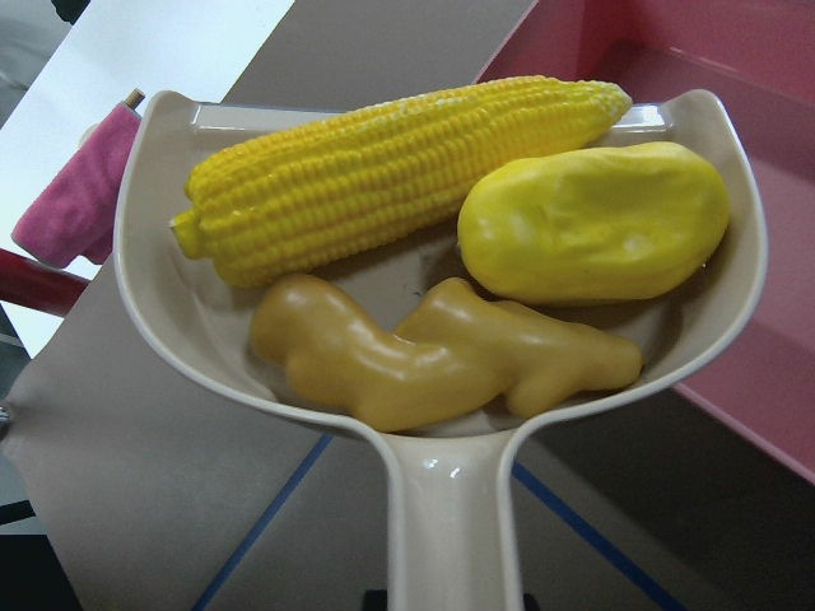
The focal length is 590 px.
Query: How wide does the hand have to open to take the corn? Round it.
Result: ~5 cm
Query: Give me a length estimate for the corn. Round it.
Result: ~18 cm
